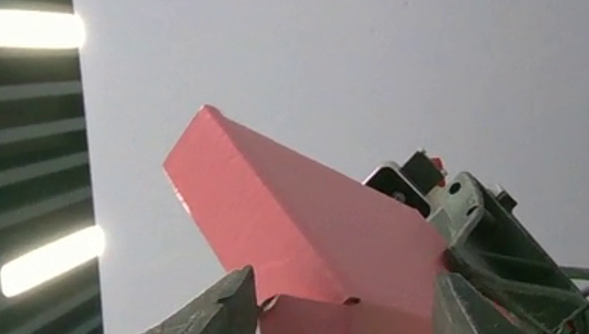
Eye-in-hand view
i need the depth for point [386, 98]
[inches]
32
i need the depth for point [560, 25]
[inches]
28
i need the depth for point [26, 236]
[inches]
113
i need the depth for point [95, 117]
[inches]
38
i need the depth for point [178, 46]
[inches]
35
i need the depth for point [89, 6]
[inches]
36
